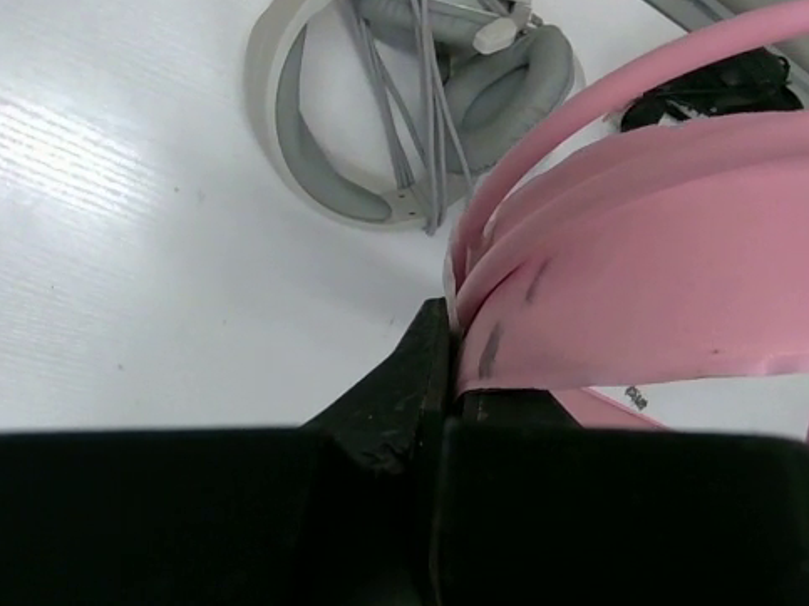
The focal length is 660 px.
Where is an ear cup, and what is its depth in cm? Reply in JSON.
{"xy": [501, 92], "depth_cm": 41.5}
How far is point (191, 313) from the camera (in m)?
0.418
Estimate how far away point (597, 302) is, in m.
0.093
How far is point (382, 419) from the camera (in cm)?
8.2
